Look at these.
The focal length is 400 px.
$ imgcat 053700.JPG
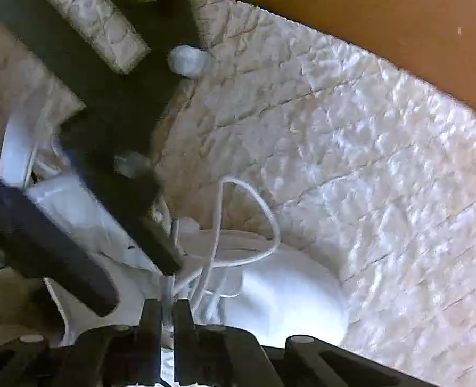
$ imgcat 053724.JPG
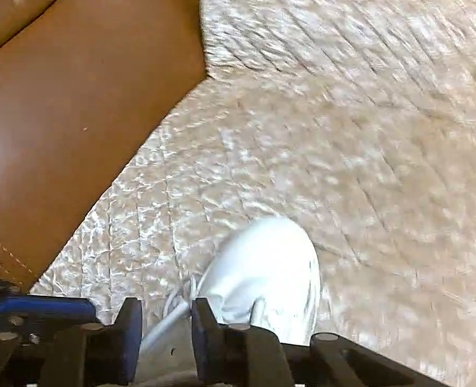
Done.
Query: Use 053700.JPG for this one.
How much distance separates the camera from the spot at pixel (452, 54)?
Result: 38.8 cm.
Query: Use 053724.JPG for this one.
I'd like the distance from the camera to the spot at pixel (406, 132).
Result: 48.5 cm.
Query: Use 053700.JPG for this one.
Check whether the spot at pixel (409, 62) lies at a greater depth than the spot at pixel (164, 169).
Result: Yep.
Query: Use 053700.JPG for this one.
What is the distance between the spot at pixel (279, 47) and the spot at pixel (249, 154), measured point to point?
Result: 12.5 cm.
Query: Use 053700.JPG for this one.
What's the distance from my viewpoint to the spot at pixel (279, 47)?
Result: 40.0 cm.
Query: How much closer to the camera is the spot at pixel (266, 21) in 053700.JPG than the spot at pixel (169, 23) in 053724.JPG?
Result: 24.3 cm.
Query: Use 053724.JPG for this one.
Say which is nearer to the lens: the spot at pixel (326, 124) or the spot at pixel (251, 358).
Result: The spot at pixel (251, 358).
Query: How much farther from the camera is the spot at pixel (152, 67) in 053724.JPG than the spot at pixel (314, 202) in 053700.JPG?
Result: 24.1 cm.
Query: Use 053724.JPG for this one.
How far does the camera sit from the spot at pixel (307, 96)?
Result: 58.9 cm.
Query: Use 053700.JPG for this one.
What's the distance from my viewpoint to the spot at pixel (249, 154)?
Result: 37.5 cm.
